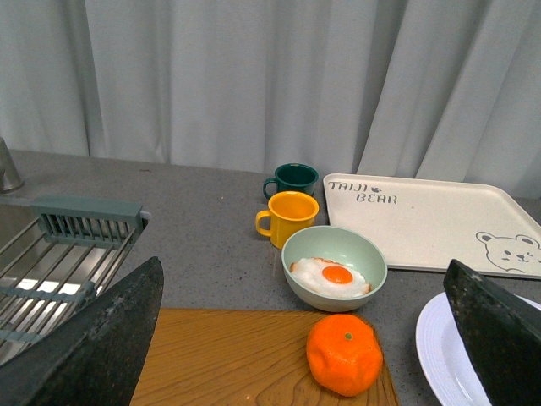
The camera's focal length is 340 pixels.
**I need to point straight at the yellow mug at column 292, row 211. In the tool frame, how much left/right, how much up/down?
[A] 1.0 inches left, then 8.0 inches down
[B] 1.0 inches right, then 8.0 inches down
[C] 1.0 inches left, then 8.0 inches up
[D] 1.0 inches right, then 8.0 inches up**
B

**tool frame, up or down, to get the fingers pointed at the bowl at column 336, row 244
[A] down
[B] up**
A

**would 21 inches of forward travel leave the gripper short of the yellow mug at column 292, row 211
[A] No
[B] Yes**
A

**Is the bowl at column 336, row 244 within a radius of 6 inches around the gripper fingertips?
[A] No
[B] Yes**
A

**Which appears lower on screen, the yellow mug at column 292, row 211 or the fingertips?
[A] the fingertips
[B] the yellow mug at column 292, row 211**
A

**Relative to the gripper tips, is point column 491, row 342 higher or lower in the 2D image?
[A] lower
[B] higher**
A

